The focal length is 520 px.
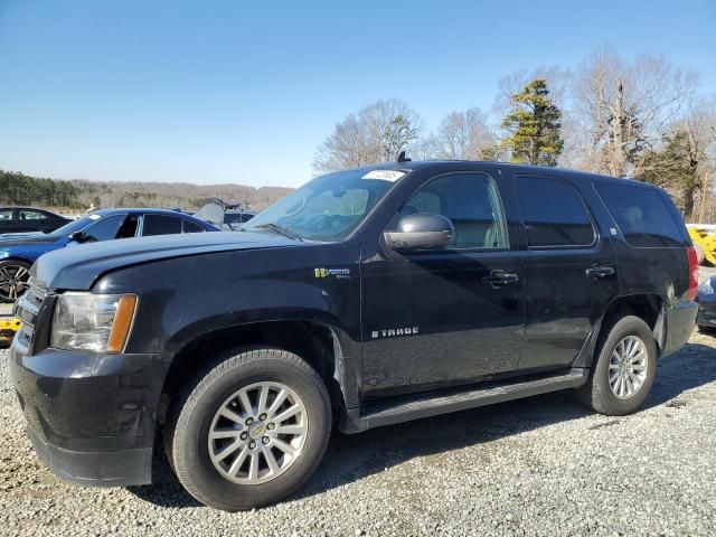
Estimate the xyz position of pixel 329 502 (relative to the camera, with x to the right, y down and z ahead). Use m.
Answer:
(-0.16, 1.28, 2.86)

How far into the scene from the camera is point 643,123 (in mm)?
41031

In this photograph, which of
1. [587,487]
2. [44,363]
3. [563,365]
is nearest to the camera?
[44,363]

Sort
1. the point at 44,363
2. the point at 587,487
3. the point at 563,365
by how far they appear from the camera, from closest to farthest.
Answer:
1. the point at 44,363
2. the point at 587,487
3. the point at 563,365

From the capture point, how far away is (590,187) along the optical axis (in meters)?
4.31

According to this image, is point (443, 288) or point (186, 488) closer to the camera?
point (186, 488)

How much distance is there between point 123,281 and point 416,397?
1.84m

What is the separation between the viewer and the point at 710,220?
4978 cm

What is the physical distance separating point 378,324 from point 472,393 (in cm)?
91

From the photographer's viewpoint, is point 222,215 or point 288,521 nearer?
point 288,521

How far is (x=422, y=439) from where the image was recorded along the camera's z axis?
3.77 meters

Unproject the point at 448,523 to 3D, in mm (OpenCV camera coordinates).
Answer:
(460, 1300, 2680)

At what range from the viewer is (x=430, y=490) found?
3.01 metres

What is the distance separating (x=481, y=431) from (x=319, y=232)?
197cm

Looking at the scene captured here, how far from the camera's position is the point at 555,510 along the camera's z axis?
2826 mm

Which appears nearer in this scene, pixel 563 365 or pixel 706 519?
pixel 706 519

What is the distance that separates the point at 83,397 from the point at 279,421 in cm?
96

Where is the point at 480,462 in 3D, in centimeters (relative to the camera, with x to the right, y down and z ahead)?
(79, 125, 338)

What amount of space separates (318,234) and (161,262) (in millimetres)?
1022

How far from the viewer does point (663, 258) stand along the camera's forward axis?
14.9 feet

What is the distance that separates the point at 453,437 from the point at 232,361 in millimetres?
1900

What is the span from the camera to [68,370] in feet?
7.73

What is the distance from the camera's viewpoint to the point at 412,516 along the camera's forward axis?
273 centimetres
